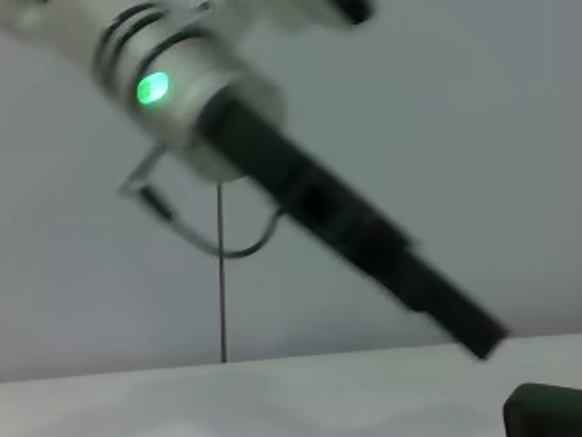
Of the surface at [533, 271] and the surface at [399, 394], is the latter farther from the camera? nope
How far off is the surface at [569, 155] from whoever took this picture in centimetres? A rough figure will do. roughly 94 centimetres
Can you estimate how far the surface at [399, 394] is from the surface at [191, 355] in centimetres? A rough figure will do. roughly 17 centimetres
What distance separates the surface at [197, 231] from the surface at [533, 271] in centimetres? A rough figure will do. roughly 28 centimetres
